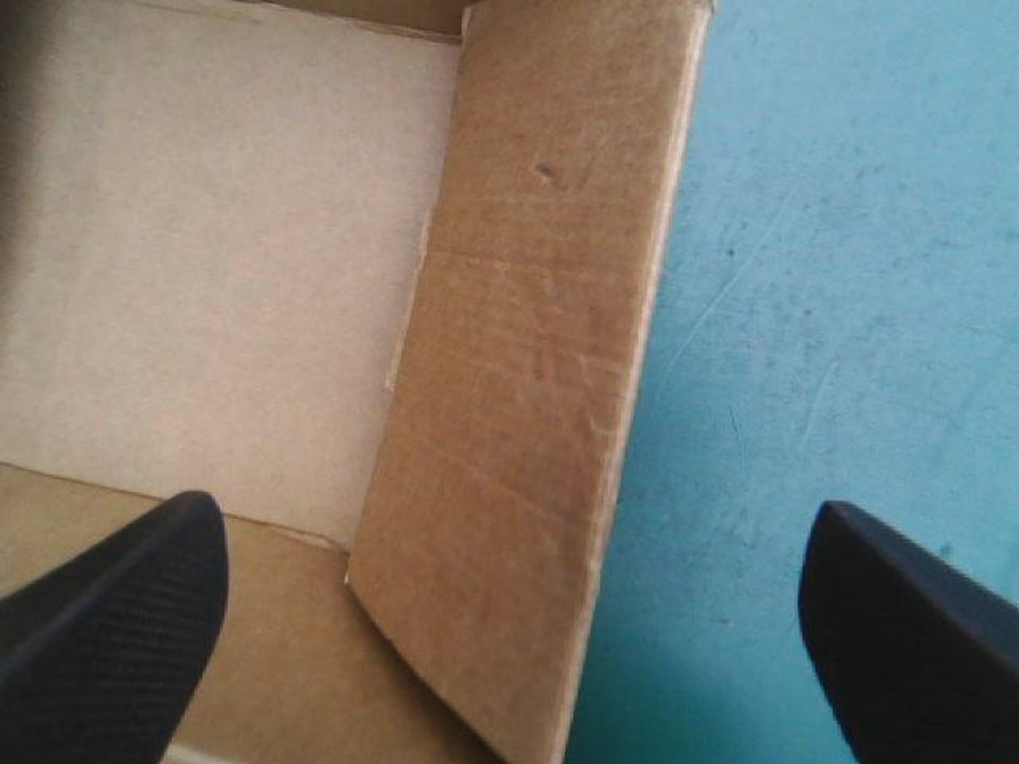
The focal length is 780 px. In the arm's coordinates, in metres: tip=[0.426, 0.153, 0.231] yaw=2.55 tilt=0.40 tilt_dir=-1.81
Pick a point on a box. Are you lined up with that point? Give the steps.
Box: at (271, 207)
Where the gripper would land: (569, 446)
Gap right in the picture ≈ -0.105 m
Gap up in the picture ≈ 0.079 m
Picture right, in the arm's axes = (cos(yaw), sin(yaw)) = (cos(2.55), sin(2.55)) = (-0.830, 0.558)
Picture up, in the arm's axes = (-sin(yaw), cos(yaw)) = (-0.558, -0.830)
Move = gap right × picture right + gap up × picture up = -0.105 × (-0.830, 0.558) + 0.079 × (-0.558, -0.830) = (0.043, -0.124) m
New position = tip + move = (0.426, 0.153) + (0.043, -0.124) = (0.469, 0.029) m
Length of the move = √(0.043² + (-0.124)²) = 0.131 m
Lined up (within 0.02 m)? 0.131 ≥ 0.02, so no
